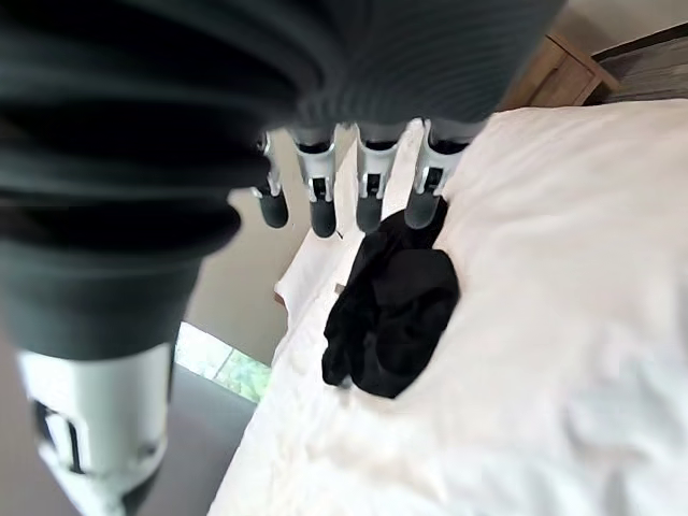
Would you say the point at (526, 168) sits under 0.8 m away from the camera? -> Yes
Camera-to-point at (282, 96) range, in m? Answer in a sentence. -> The z-distance from the camera to the point at (282, 96) is 0.059 m.
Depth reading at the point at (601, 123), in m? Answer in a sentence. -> The point at (601, 123) lies at roughly 0.280 m from the camera.
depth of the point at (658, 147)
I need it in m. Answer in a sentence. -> Looking through the camera, the point at (658, 147) is about 0.219 m away.
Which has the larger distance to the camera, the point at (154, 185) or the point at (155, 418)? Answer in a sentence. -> As for the point at (154, 185) and the point at (155, 418), the farther away is the point at (155, 418).
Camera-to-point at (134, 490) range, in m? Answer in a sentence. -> Seen from the camera, the point at (134, 490) lies at a depth of 0.085 m.
